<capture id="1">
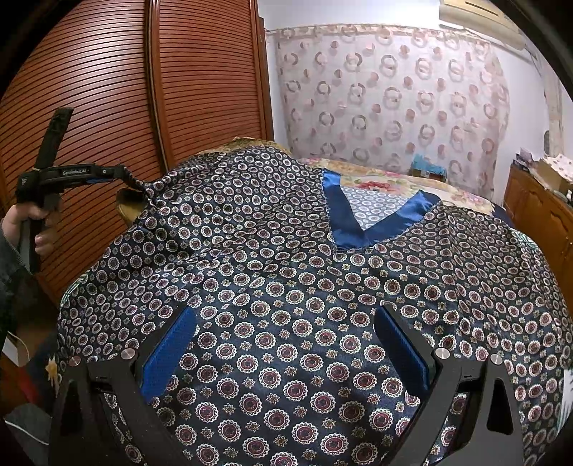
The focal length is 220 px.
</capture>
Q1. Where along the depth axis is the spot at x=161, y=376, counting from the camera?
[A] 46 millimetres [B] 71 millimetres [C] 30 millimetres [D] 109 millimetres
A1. [B] 71 millimetres

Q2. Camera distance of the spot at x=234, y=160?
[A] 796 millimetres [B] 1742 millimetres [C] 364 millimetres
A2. [C] 364 millimetres

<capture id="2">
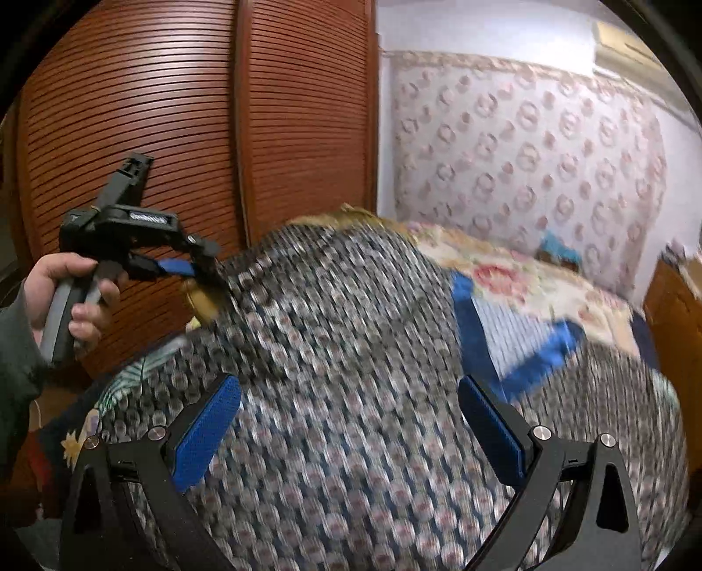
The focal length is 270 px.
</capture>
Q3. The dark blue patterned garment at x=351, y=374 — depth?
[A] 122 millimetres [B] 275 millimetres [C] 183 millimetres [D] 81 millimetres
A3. [B] 275 millimetres

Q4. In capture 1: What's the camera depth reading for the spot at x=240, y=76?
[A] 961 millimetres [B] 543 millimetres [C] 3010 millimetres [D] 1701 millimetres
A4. [A] 961 millimetres

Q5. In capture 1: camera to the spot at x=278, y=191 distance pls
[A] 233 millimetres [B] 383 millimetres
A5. [B] 383 millimetres

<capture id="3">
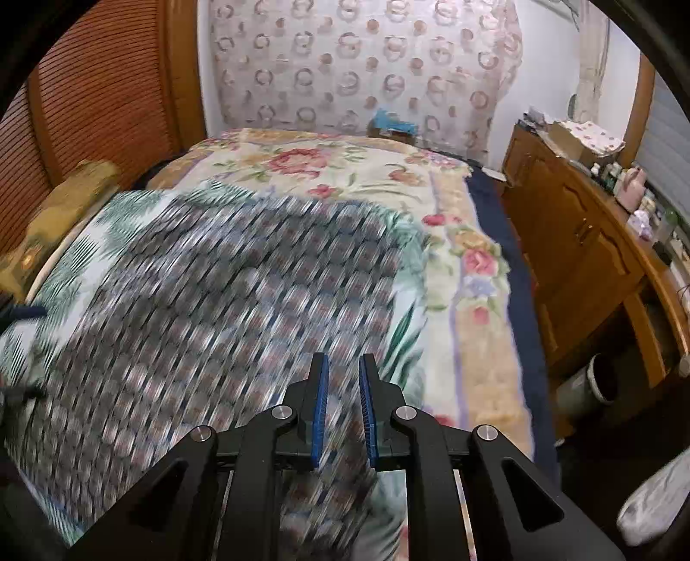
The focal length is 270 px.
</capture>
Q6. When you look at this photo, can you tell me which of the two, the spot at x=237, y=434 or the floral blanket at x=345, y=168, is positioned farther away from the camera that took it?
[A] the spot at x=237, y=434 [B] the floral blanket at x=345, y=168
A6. [B] the floral blanket at x=345, y=168

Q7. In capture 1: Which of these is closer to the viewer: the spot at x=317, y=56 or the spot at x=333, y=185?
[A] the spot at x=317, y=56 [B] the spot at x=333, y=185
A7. [B] the spot at x=333, y=185

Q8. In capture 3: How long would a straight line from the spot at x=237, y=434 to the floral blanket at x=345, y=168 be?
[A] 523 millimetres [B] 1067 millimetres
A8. [B] 1067 millimetres

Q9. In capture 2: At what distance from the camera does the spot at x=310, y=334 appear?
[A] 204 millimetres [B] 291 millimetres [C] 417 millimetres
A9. [B] 291 millimetres

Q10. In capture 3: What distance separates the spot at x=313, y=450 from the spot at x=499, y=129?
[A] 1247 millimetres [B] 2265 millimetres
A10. [B] 2265 millimetres

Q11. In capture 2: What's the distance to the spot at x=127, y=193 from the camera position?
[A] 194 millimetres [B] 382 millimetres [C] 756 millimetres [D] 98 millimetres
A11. [A] 194 millimetres

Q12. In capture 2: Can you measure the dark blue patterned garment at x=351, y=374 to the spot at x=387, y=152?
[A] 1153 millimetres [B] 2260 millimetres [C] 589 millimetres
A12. [B] 2260 millimetres

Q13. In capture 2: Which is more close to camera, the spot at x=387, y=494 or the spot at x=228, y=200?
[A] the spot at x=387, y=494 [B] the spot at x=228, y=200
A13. [A] the spot at x=387, y=494

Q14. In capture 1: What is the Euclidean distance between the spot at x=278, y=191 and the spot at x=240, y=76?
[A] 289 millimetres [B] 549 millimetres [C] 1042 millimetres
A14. [C] 1042 millimetres

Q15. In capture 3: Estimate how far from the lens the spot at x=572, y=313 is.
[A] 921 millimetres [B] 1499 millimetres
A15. [A] 921 millimetres

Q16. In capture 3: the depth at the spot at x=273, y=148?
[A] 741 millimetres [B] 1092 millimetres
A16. [B] 1092 millimetres

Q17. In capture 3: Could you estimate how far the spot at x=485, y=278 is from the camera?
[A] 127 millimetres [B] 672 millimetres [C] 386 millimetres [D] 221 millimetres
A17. [B] 672 millimetres

